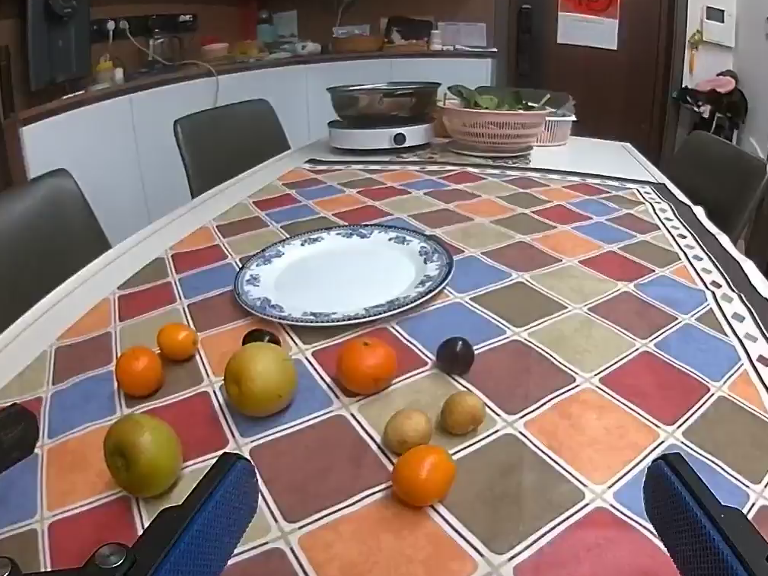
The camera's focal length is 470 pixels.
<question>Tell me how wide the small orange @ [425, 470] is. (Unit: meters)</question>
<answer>0.030 meters</answer>
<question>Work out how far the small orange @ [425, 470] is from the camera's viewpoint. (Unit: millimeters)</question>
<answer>228 millimeters, roughly.</answer>
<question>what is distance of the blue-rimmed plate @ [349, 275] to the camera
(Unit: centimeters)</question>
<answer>46.3 centimeters or so.</answer>
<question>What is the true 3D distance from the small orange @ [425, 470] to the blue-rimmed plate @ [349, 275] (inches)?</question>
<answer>~11.0 inches</answer>
